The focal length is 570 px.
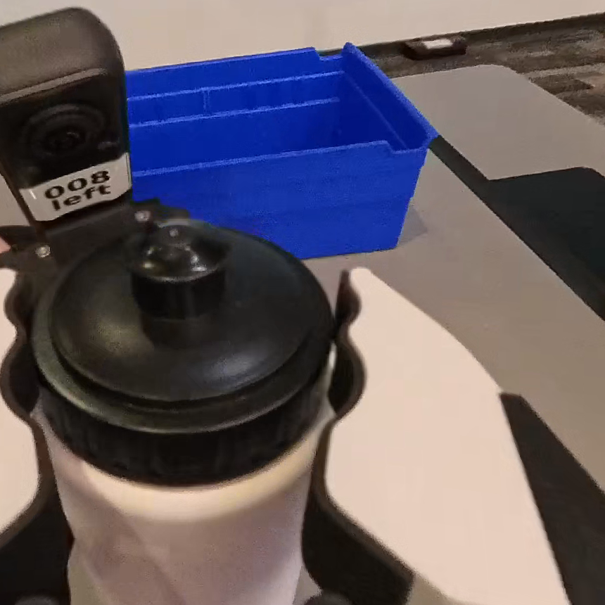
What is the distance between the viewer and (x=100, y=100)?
15.0 centimetres

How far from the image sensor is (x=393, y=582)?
6.8 cm

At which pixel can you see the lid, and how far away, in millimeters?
[187, 386], 103 millimeters

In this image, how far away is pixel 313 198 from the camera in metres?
0.424

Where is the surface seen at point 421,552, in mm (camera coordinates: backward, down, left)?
(-71, 29, -12)

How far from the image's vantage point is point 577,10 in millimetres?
3236

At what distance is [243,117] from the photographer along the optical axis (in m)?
0.567

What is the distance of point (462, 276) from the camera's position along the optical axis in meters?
0.463

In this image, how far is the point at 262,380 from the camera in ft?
0.356

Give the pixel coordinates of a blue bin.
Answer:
[275, 152]

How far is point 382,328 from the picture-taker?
0.111 meters
